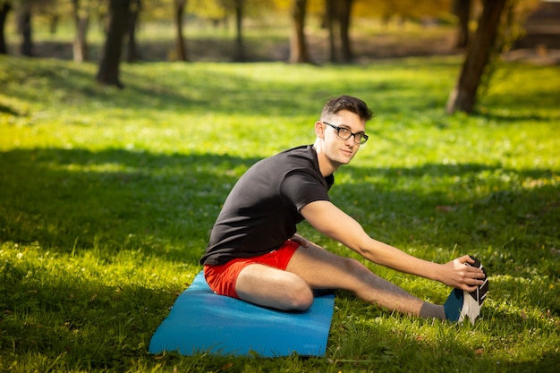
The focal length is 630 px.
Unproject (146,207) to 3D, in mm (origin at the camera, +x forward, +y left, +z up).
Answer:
(8523, 1802, -277)

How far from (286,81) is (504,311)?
25.6m

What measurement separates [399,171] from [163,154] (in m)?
4.41

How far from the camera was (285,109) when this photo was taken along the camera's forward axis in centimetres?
2000

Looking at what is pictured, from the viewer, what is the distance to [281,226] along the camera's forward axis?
5.16 metres

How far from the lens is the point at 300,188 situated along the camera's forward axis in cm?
473

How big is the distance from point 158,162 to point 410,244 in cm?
557

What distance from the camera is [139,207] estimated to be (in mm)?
8531

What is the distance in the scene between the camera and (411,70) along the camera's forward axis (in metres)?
33.6

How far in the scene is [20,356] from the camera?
13.7 feet

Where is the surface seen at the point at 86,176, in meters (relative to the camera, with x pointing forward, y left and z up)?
(10.00, 3.06, 0.16)

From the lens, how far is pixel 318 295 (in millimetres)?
5500

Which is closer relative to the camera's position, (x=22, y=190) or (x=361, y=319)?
(x=361, y=319)

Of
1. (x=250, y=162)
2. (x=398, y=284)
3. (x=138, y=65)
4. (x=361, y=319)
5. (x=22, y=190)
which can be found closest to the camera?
(x=361, y=319)

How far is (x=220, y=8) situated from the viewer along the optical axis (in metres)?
43.5

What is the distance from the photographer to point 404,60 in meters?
42.3

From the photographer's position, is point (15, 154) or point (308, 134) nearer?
point (15, 154)

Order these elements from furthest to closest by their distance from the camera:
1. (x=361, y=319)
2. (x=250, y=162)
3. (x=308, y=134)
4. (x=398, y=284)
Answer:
1. (x=308, y=134)
2. (x=250, y=162)
3. (x=398, y=284)
4. (x=361, y=319)

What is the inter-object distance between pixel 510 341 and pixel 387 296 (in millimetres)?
1009

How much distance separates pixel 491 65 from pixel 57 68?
15.2 metres

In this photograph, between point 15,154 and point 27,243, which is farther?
point 15,154

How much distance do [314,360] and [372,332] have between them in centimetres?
68

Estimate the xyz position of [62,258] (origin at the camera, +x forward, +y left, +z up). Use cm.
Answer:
(629, 217, -72)
